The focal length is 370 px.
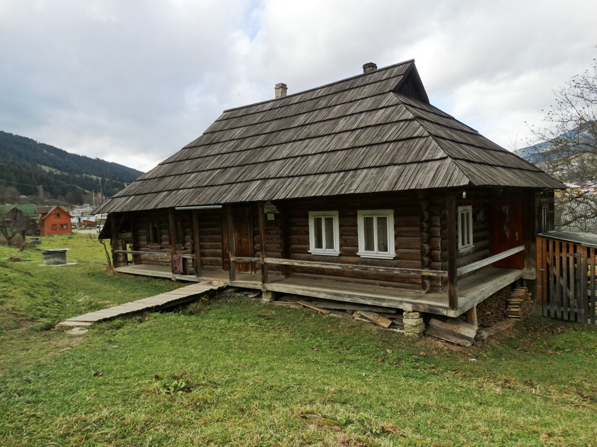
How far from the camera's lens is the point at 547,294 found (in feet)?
32.0

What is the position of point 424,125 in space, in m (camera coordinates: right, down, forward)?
(2.81, -2.18, 8.31)

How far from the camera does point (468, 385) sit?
5.43 m

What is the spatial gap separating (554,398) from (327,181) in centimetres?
542

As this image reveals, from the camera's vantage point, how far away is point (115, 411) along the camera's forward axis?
3.93m

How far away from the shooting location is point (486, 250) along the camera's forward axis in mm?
10461

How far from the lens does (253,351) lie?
21.1ft

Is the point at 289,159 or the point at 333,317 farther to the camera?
the point at 289,159

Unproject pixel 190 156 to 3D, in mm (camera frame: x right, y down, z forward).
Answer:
(-3945, -2452, 13570)

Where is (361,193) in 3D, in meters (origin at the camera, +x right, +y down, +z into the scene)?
(1.27, -0.60, 7.55)

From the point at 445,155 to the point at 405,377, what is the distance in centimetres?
401

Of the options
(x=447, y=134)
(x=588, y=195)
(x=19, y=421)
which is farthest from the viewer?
(x=588, y=195)

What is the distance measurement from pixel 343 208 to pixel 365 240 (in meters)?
0.97

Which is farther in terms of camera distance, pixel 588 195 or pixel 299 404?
pixel 588 195

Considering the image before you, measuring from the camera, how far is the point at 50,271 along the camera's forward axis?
14312 millimetres

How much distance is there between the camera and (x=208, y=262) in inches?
495

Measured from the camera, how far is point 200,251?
1270cm

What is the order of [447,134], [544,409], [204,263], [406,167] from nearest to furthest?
1. [544,409]
2. [406,167]
3. [447,134]
4. [204,263]

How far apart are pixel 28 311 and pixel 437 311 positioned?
8.51 meters

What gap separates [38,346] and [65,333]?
2.70 feet

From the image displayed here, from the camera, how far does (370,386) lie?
16.8 feet

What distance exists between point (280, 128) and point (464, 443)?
33.4 feet

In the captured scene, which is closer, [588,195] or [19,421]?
[19,421]
